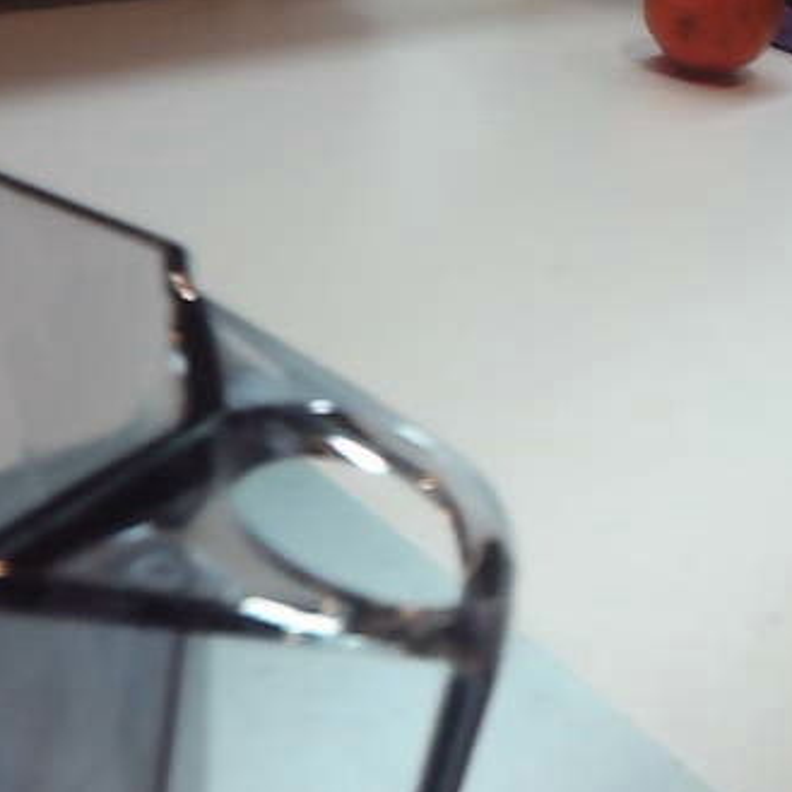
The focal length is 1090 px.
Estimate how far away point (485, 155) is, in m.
0.483
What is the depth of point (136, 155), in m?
0.430
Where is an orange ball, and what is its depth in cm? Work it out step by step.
Location: (711, 3)
Endpoints: (643, 20), (781, 20)
Apparent size = 781 − 643 = 138 px
Real size ≈ 7.5 cm
Depth = focal length × real size ÷ apparent size = 1090 × 7.5 ÷ 138 = 59.2 cm
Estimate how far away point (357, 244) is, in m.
0.398
